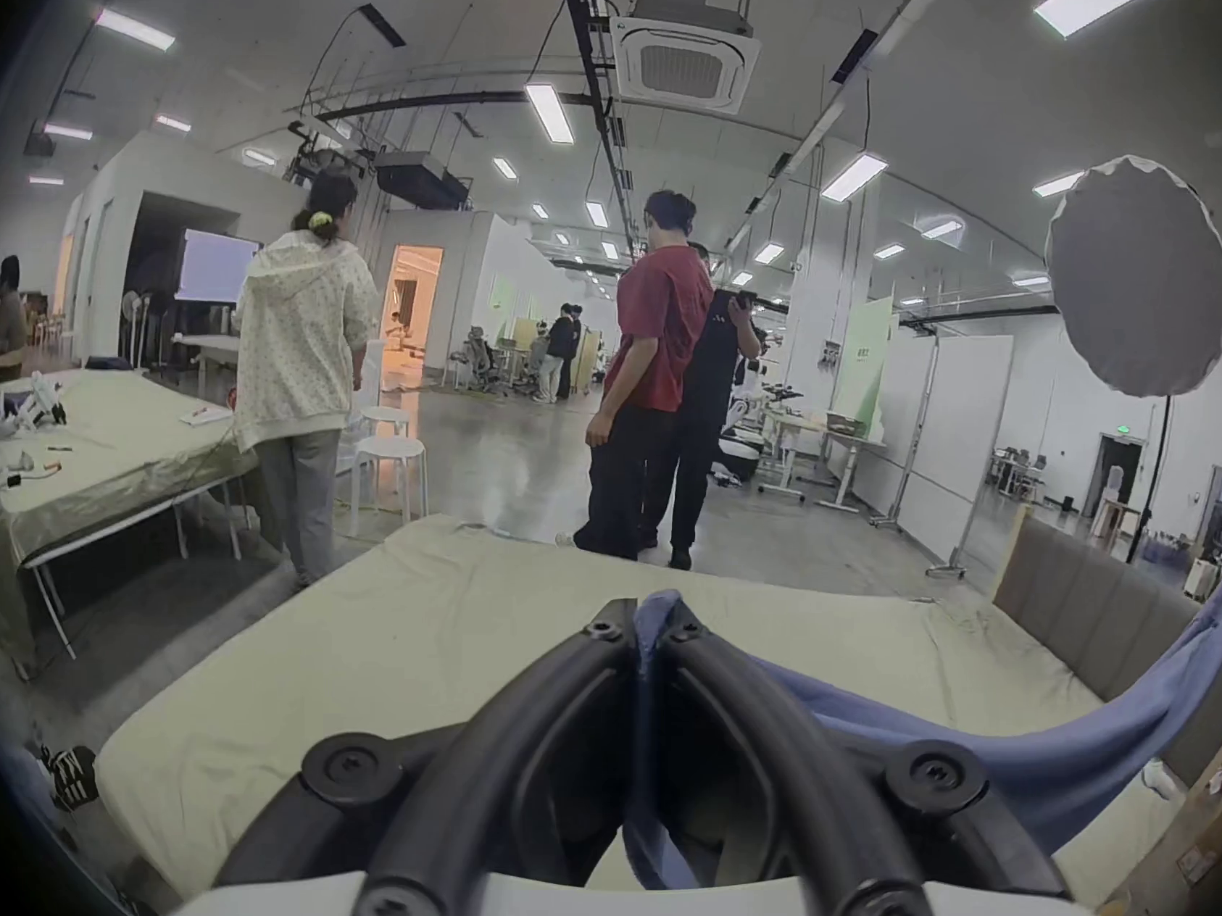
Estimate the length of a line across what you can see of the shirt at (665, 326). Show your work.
True size ≈ 29.1 cm
Edge pixels: (618, 315), (699, 335)
Size in pixels = √((699 - 618)² + (335 - 315)²) = 83 px
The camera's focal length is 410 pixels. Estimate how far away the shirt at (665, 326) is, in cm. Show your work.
Distance from the camera = focal length · true size / size in pixels = 410 · 29.1 / 83 = 143.7 cm
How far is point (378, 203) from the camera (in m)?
5.731
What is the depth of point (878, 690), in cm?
67.0
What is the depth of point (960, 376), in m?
2.683
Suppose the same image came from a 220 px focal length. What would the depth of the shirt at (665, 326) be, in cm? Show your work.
Distance from the camera = focal length · true size / size in pixels = 220 · 29.1 / 83 = 77.1 cm
